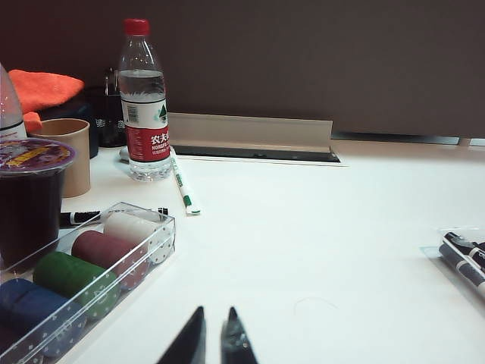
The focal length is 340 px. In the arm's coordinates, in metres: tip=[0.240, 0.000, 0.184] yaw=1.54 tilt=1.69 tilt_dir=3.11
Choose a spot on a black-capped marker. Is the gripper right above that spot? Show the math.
Black-capped marker: at (78, 218)
Where the gripper would land: below the image
Error right in the image ≈ -0.193 m
Error up in the image ≈ 0.292 m
Image right, in the arm's axes = (cos(yaw), sin(yaw)) = (cos(1.54), sin(1.54)) = (0.031, 1.000)
Image up, in the arm's axes = (-sin(yaw), cos(yaw)) = (-1.000, 0.031)
Move = error right * image right + error up * image up = -0.193 * (0.031, 1.000) + 0.292 * (-1.000, 0.031) = (-0.298, -0.184) m
New position = tip + move = (0.240, 0.000) + (-0.298, -0.184) = (-0.058, -0.184) m
Length of the move = sqrt((-0.298)^2 + (-0.184)^2) = 0.350 m
Lined up (within 0.02 m)? 0.350 >= 0.02, so no
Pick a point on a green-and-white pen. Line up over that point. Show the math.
Green-and-white pen: at (181, 186)
Where the gripper would land: below the image
Error right in the image ≈ -0.092 m
Error up in the image ≈ 0.403 m
Image right, in the arm's axes = (cos(yaw), sin(yaw)) = (cos(1.54), sin(1.54)) = (0.031, 1.000)
Image up, in the arm's axes = (-sin(yaw), cos(yaw)) = (-1.000, 0.031)
Move = error right * image right + error up * image up = -0.092 * (0.031, 1.000) + 0.403 * (-1.000, 0.031) = (-0.406, -0.080) m
New position = tip + move = (0.240, 0.000) + (-0.406, -0.080) = (-0.166, -0.080) m
Length of the move = sqrt((-0.406)^2 + (-0.080)^2) = 0.414 m
Lined up before moving (within 0.02 m)? 0.414 >= 0.02, so no
